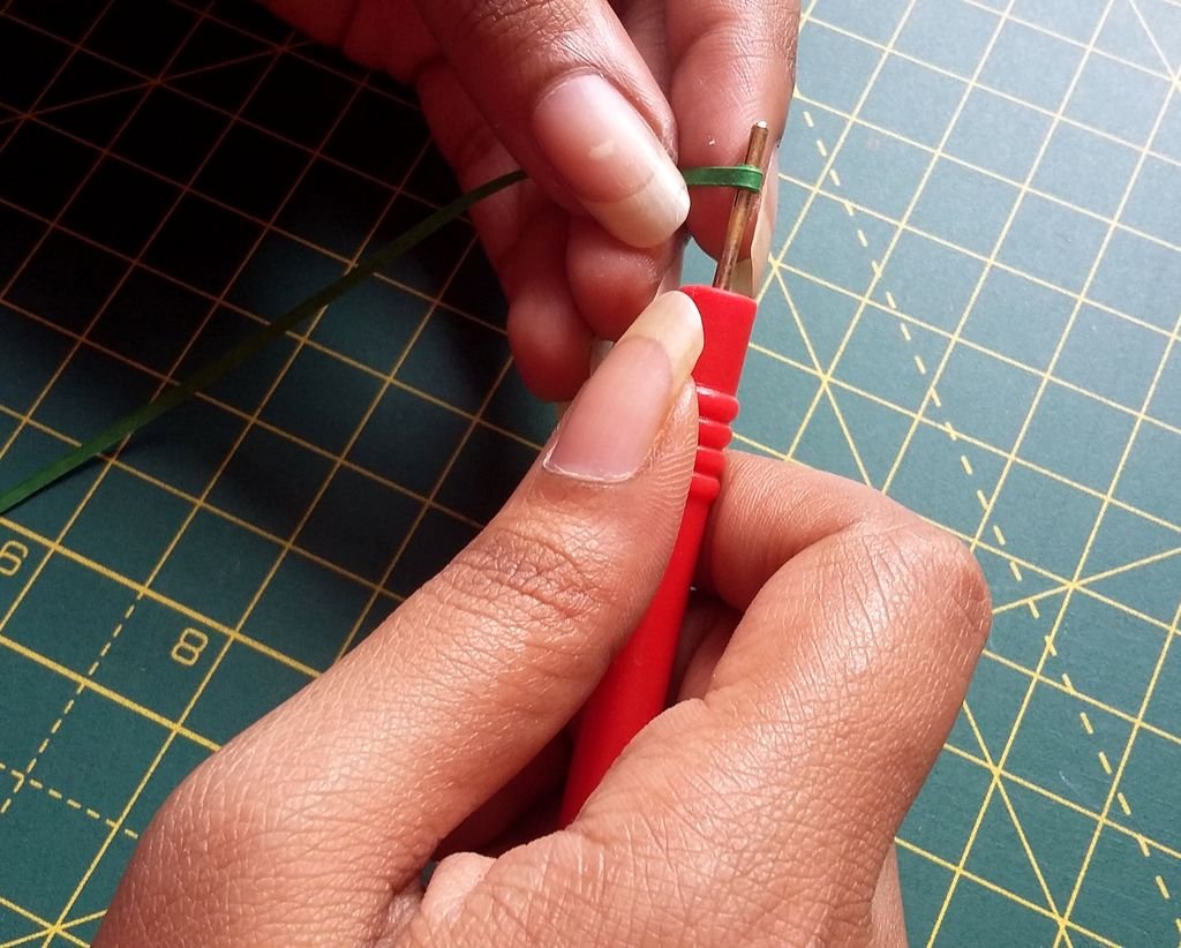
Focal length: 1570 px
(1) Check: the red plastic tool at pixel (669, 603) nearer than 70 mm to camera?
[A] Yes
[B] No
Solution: B
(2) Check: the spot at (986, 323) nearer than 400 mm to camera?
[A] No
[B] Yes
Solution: B
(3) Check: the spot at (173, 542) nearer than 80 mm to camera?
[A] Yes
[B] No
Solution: B
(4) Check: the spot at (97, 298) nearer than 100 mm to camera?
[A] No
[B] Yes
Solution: A
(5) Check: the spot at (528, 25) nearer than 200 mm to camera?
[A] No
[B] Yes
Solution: B
